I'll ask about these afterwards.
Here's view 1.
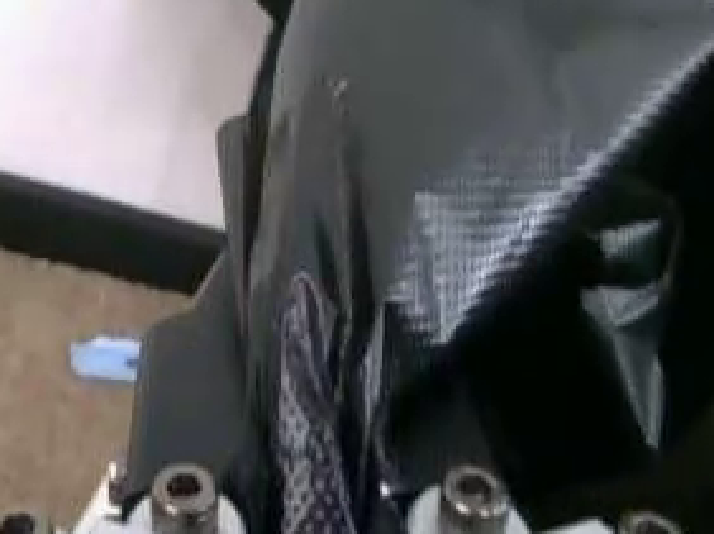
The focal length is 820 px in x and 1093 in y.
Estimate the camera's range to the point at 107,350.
around 545 mm
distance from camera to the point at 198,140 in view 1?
around 536 mm
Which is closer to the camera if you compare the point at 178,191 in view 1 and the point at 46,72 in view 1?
the point at 46,72 in view 1
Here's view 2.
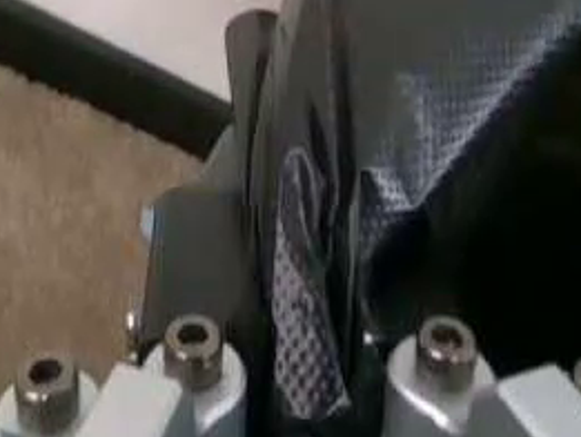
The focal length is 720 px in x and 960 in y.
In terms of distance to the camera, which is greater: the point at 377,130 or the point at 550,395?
the point at 377,130
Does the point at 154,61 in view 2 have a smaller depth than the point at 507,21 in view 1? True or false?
false
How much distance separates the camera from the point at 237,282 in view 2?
around 105 mm
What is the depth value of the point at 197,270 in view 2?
around 106 mm
